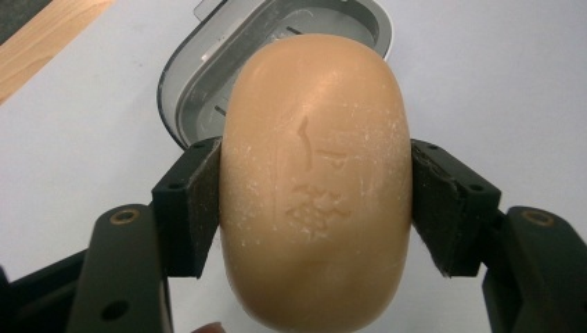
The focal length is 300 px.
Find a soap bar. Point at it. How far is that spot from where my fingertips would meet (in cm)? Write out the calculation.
Where the fingertips would meet: pixel (306, 153), depth ≈ 10.8 cm
Soap bar: pixel (316, 160), depth ≈ 7.9 cm
Ahead = object depth − fingertip depth = 7.9 − 10.8 = -2.9 cm
Right of the fingertips ≈ 0.1 cm
Down from the fingertips ≈ 0.3 cm
Straight-line distance = √(ahead² + right² + down²) = √((-2.9)² + 0.1² + 0.3²) = 2.9 cm
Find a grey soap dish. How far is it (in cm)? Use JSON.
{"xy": [242, 24], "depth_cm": 15.8}
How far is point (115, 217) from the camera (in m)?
0.07
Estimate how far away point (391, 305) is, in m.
0.18
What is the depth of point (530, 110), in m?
0.20
